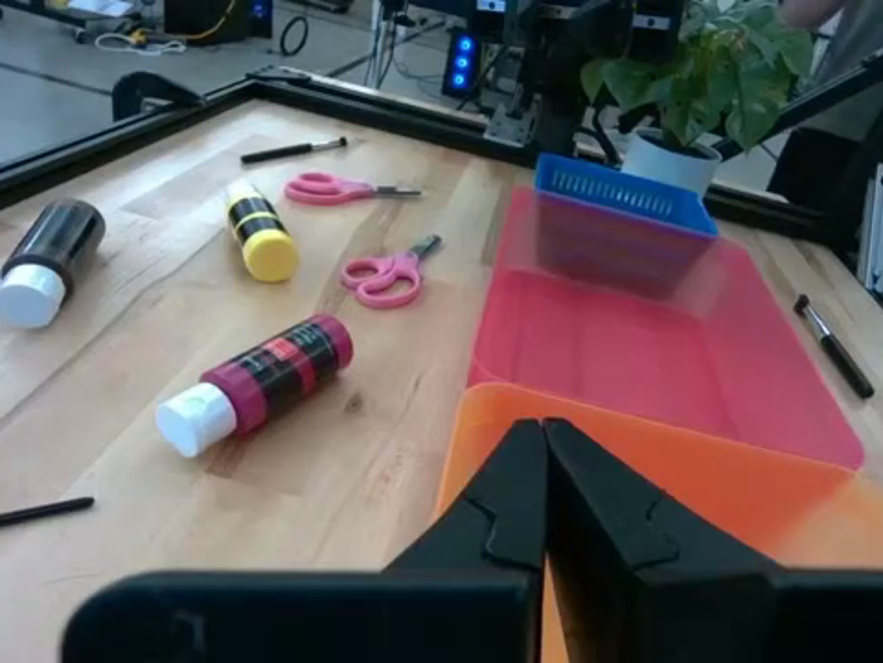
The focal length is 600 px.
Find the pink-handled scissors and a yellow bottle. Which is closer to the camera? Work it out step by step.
Pink-handled scissors: at (368, 273), depth ≈ 43.4 cm
Yellow bottle: at (258, 231), depth ≈ 38.4 cm
Comparison: 38.4 < 43.4
Closer: yellow bottle
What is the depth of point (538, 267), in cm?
49.5
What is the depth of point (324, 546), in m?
0.246
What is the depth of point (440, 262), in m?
0.470
